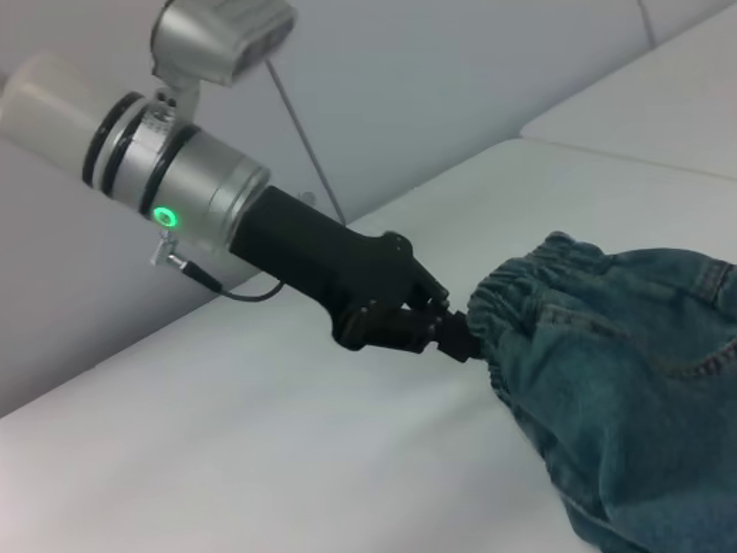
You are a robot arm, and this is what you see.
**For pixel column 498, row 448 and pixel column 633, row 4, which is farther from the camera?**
Pixel column 633, row 4.

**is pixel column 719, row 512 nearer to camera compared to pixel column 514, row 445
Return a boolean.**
True

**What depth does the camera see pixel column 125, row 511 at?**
Approximately 57.0cm.

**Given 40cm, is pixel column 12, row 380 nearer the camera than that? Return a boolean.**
False

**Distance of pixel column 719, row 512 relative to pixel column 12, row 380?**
Approximately 66.8cm.

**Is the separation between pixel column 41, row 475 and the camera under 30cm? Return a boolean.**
False

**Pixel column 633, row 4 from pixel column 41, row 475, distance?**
Approximately 72.5cm.

